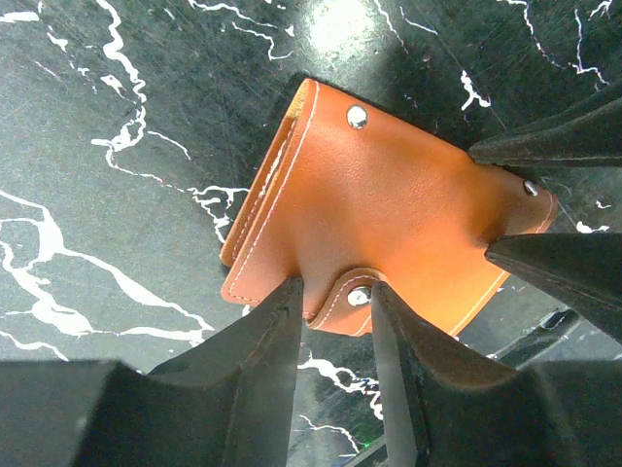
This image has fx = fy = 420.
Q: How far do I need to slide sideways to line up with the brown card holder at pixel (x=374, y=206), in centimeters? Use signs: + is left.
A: -1.3
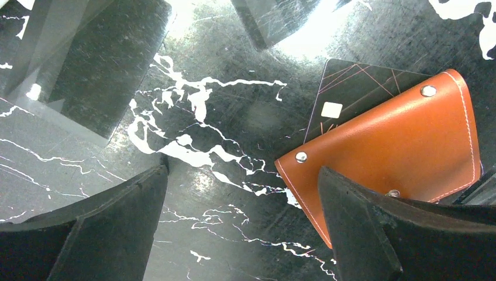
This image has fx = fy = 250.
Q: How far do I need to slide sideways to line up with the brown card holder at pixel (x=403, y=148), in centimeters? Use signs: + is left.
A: -9.0
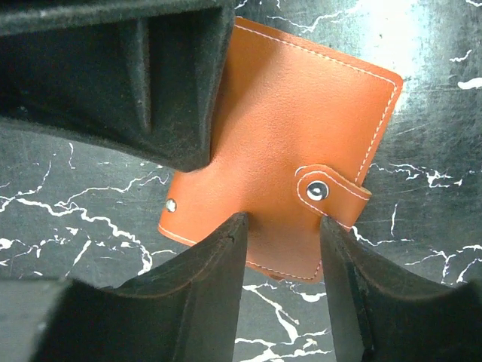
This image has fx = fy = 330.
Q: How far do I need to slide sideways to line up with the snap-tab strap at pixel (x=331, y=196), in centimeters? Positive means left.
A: -2.2
